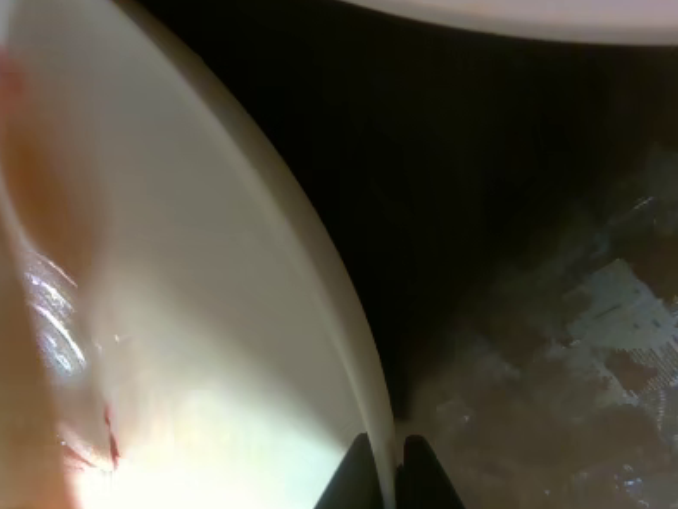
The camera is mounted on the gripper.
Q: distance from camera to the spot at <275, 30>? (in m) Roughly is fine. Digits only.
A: 0.08
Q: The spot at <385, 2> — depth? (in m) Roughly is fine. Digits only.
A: 0.07
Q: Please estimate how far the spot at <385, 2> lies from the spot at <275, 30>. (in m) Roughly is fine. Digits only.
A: 0.02
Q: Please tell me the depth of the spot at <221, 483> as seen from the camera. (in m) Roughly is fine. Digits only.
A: 0.13
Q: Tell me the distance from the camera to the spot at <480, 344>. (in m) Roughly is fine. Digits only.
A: 0.09
